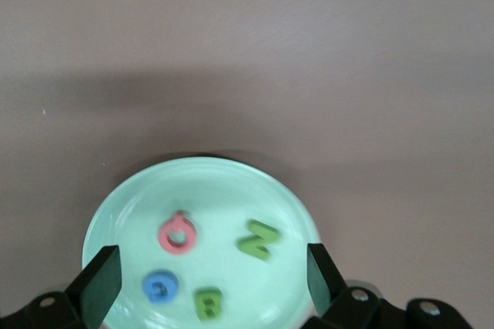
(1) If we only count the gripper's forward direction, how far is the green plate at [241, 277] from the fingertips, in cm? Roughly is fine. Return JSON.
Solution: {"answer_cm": 11}
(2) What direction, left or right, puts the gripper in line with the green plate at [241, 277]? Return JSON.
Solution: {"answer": "right"}
